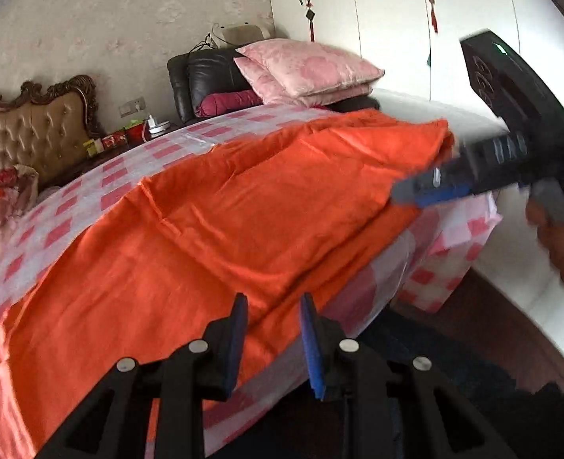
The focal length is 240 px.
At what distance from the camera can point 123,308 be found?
0.132m

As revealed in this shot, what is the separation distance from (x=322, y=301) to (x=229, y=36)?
156.0 centimetres

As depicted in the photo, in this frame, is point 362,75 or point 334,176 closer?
point 334,176

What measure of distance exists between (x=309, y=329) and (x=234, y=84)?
1.337 meters

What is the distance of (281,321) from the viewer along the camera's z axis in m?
0.127

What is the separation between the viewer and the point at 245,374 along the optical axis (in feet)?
0.352

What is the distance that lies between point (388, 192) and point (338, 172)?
0.059m

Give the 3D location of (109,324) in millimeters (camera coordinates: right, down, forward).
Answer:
(-112, 61, 121)

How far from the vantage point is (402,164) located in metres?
0.235

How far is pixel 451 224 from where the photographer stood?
32.1 cm

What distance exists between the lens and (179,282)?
0.481 feet

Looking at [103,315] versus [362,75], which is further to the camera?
[362,75]

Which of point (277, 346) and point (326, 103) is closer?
point (277, 346)

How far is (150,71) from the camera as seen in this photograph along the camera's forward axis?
1141 millimetres

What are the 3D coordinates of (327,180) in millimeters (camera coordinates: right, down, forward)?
(44, -47, 229)

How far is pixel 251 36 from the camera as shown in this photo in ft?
3.727

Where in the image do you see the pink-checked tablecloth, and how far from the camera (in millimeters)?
[78,209], 276 millimeters

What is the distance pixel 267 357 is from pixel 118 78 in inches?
67.05
